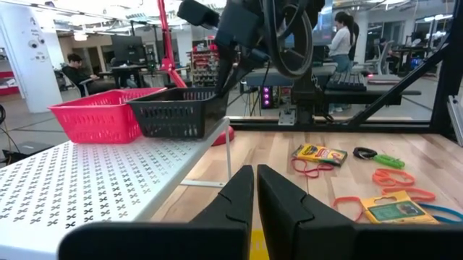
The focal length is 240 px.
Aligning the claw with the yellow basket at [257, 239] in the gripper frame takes 0.9 inches right and 7.6 inches down.
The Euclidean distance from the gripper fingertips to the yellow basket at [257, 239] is 9.9 inches.
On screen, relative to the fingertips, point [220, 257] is lower.
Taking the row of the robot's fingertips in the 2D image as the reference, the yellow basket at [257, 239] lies below it.
